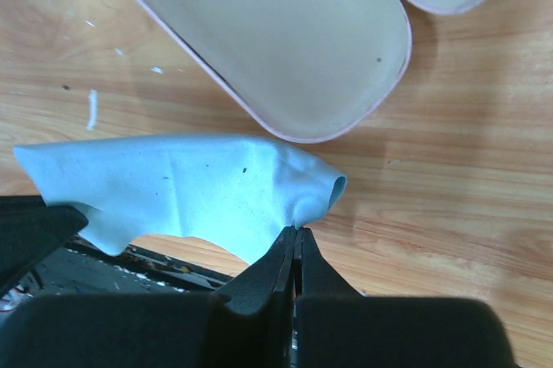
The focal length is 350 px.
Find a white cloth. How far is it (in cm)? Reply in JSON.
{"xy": [219, 188], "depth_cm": 15.8}
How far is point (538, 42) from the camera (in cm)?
10.8
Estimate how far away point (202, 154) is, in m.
0.151
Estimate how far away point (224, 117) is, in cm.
17.5
